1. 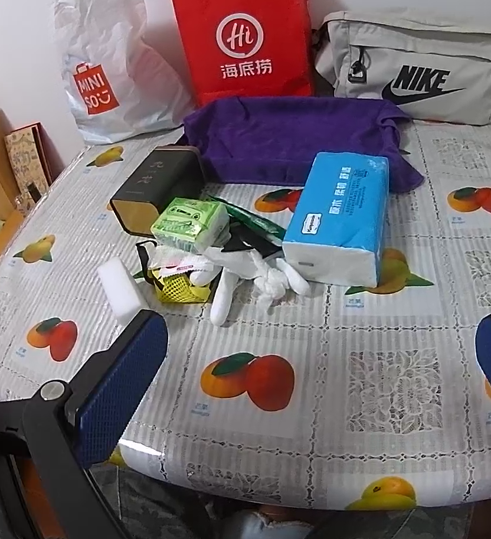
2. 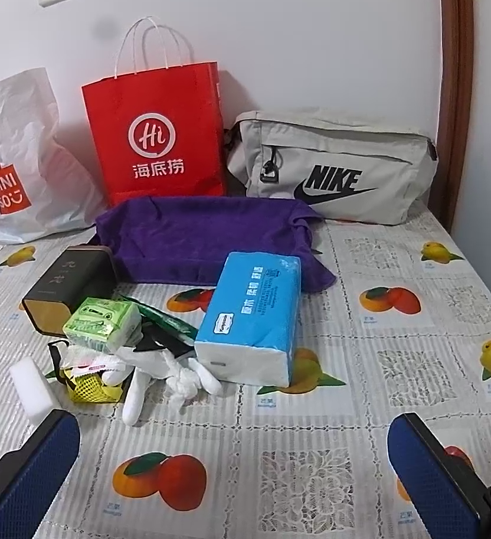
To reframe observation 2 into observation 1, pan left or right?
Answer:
Left.
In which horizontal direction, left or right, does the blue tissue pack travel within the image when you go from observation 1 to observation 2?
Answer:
Left.
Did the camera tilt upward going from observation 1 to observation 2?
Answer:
Yes.
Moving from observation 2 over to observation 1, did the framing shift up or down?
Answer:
Down.
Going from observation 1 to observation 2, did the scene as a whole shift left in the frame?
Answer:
Yes.
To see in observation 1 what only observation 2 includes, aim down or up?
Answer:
Up.
